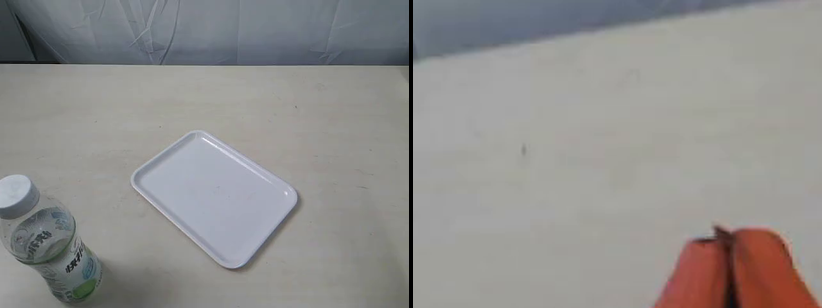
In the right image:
- how far is it the point at (515, 27) to the point at (664, 233)
Answer in centimeters.
- Roughly 37.0 centimeters in a straight line.
- What's the additional depth of the point at (515, 27) compared with the point at (672, 72)? Answer in centimeters.
- 14.7 centimeters farther.
- distance camera the point at (675, 27)
Answer in centimeters.
- Close to 67.3 centimeters.
- How much farther away does the point at (563, 2) sit than the point at (664, 233)? Answer in centimeters.
- 29.1 centimeters more distance.
- How far away does the point at (680, 240) sit from the point where this was shot? Answer in centimeters.
- Roughly 43.9 centimeters.
- Work out how far the point at (490, 44) is from the camera's viewpoint. Answer in centimeters.
- I'd say 76.2 centimeters.
